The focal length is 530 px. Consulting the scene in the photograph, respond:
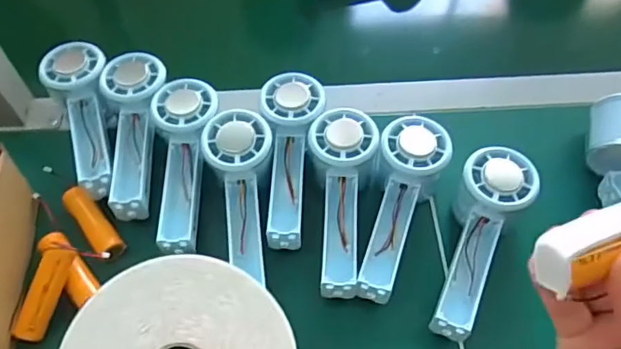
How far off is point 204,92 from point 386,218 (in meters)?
0.19

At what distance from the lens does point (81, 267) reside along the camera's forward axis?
1.375ft

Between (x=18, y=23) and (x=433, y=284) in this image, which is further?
(x=18, y=23)

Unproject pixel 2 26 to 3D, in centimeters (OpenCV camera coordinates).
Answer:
(-52.1, -25.1, 88.5)

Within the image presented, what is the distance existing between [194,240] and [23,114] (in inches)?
8.81

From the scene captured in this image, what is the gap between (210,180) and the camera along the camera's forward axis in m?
0.46

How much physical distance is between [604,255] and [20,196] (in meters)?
0.41

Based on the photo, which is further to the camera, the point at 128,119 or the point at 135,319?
the point at 128,119

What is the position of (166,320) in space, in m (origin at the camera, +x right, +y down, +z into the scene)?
(-0.101, 0.102, 0.368)

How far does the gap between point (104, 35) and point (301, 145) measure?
0.69 meters

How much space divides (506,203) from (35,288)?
359mm

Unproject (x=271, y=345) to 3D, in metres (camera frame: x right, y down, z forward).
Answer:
(-0.027, 0.118, 0.362)

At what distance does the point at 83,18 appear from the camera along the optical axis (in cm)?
95.1

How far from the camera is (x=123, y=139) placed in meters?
0.46

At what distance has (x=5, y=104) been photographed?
47.8cm

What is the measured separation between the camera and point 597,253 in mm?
224

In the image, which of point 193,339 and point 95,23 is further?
point 95,23

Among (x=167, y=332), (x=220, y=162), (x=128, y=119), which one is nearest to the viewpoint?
(x=167, y=332)

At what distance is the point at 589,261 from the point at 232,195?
27.8cm

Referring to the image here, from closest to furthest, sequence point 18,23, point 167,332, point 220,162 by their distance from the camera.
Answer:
point 167,332 → point 220,162 → point 18,23

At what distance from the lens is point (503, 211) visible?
40.5 centimetres

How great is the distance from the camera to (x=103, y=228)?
43.9 cm

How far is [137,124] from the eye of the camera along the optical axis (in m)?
0.47
